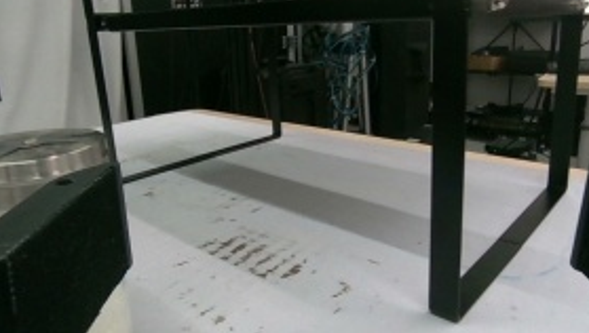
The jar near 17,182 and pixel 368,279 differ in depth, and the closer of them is the jar near 17,182.
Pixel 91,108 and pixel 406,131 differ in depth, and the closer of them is pixel 91,108.
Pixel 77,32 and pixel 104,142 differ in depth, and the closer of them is pixel 104,142.
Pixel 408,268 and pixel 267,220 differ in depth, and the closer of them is pixel 408,268.
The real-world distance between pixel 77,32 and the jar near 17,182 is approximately 191.0 cm.
